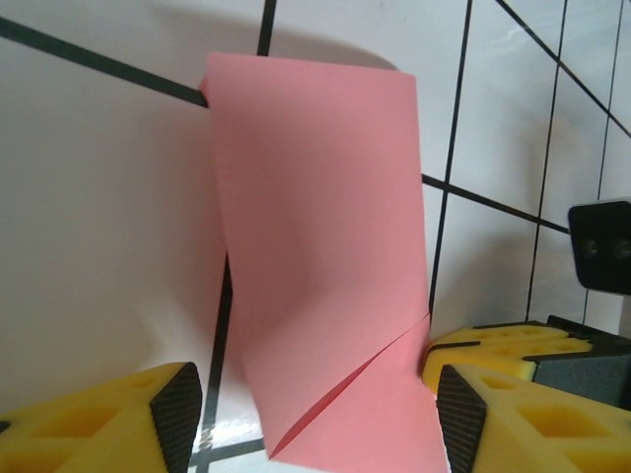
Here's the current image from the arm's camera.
Q1. Up or down, going by the wrist camera, to point the end effector at the creased pink paper sheet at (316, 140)?
A1. Move the hand up.

Q2. Would moving the gripper 10 centimetres in its pointing direction leave it still before the creased pink paper sheet? True or false?
A2. False.

